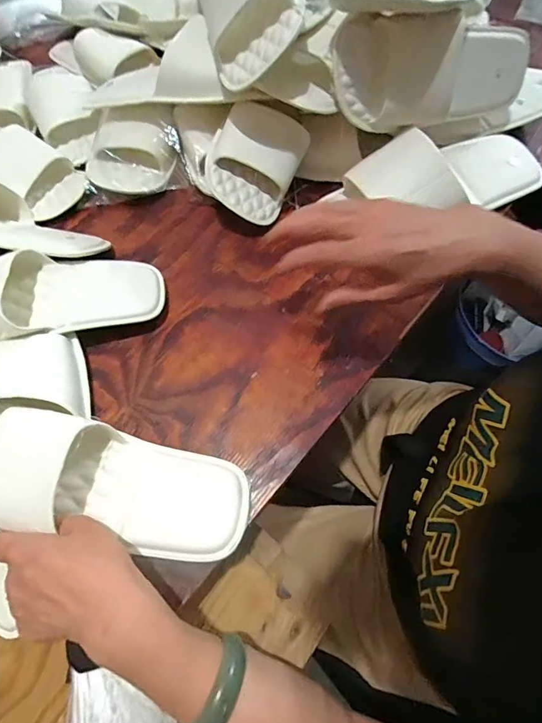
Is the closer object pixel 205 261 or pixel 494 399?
pixel 494 399

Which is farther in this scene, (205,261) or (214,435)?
(205,261)

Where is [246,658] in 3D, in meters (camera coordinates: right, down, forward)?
(-0.018, 0.217, 0.307)

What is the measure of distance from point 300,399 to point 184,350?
13.1 cm

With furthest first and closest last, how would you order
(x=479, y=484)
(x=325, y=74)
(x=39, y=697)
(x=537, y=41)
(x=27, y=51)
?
(x=27, y=51) > (x=537, y=41) > (x=325, y=74) > (x=39, y=697) > (x=479, y=484)

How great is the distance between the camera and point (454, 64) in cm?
42.8

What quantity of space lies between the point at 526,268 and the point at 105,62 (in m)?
0.603

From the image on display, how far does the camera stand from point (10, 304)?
0.423 metres

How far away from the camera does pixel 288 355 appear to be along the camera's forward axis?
42.3cm

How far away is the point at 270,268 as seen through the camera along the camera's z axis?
459mm

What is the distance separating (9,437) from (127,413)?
0.097 meters

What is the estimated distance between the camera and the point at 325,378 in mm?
410

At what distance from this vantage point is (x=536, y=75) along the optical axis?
584 millimetres

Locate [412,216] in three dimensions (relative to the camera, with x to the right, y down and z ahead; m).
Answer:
(0.103, -0.106, 0.305)

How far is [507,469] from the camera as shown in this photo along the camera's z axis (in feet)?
0.875

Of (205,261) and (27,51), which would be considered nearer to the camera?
(205,261)

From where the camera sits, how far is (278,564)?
0.400 m

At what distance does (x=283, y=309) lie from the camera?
1.474 ft

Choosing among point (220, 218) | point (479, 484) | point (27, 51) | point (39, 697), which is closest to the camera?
point (479, 484)

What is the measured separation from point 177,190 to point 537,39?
0.604 meters

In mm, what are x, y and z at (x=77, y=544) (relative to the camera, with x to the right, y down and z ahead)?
(-134, 127, 292)

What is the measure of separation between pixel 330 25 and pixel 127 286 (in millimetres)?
330

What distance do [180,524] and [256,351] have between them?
177 mm
